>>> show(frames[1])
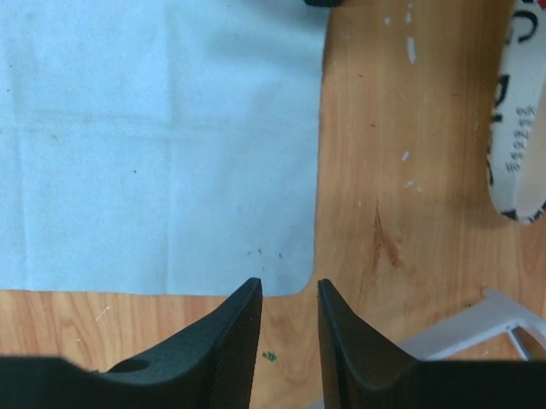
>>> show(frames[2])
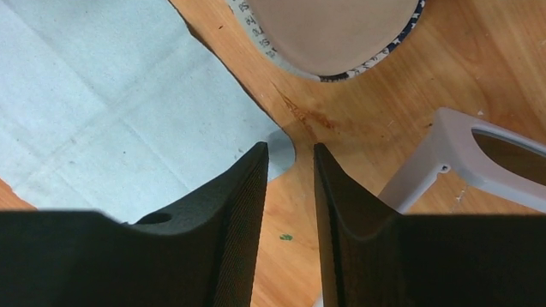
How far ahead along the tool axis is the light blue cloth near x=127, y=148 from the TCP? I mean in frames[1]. Along the gripper's pointing direction, the light blue cloth near x=127, y=148 lies ahead of the fingertips by 44 mm.
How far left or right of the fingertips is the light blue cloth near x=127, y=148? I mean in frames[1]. The sideways correction needed to align the end effector with the light blue cloth near x=127, y=148 is 60 mm left.
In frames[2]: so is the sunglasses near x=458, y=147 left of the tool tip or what no
